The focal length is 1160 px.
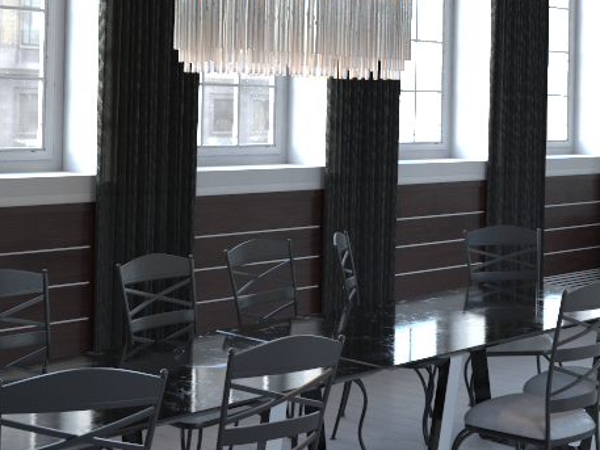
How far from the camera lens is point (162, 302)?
19.9 feet

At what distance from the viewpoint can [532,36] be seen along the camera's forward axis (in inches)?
315

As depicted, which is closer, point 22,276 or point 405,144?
point 22,276

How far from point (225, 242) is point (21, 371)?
2.53 m

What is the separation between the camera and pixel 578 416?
436 cm

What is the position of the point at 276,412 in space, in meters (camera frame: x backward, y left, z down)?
(-3.73, 0.07, 0.58)

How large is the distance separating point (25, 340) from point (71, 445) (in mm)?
1352

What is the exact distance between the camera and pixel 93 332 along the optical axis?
19.3ft

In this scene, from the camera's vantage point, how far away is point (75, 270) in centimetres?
577

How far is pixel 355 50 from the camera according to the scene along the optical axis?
421 cm

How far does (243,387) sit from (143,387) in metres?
0.34

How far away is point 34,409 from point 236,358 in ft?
1.80

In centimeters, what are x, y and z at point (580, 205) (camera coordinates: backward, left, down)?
(-869, -212, -14)

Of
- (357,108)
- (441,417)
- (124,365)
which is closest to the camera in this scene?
(124,365)

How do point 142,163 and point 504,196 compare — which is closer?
point 142,163

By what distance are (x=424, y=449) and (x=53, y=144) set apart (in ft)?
7.80

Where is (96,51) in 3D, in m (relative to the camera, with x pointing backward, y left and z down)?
(-5.78, 1.00, -0.86)

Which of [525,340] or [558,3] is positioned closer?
[525,340]

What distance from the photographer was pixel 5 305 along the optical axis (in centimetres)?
554

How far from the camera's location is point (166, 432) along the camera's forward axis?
18.9ft

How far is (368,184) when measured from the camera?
7007mm

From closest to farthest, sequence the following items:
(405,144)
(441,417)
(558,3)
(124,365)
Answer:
(124,365) < (441,417) < (405,144) < (558,3)

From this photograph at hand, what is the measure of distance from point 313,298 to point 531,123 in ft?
7.42
